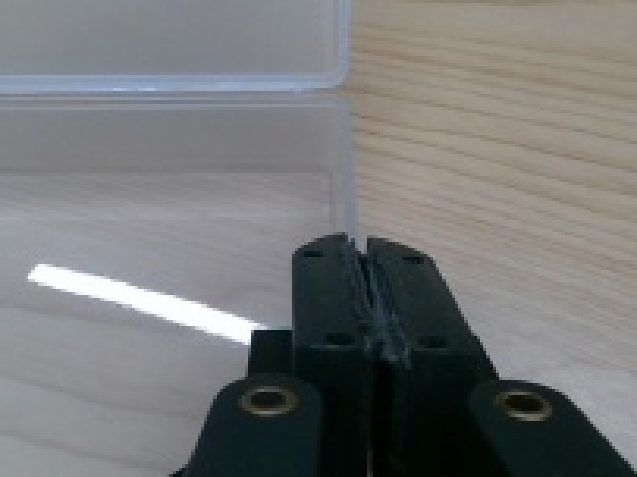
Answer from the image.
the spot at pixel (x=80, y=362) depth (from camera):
0.116 m
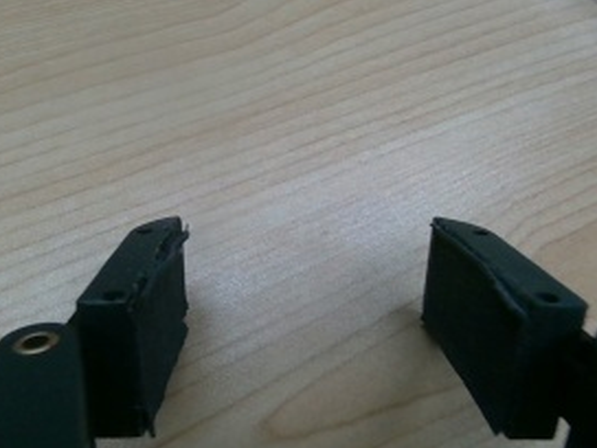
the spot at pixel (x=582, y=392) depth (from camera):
0.066 m
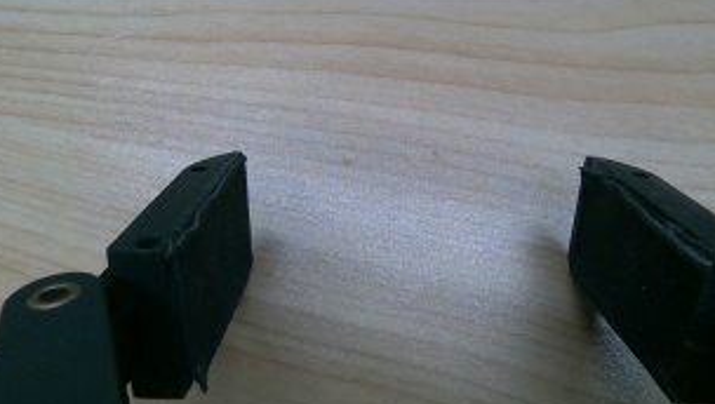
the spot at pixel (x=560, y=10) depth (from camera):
0.136 m
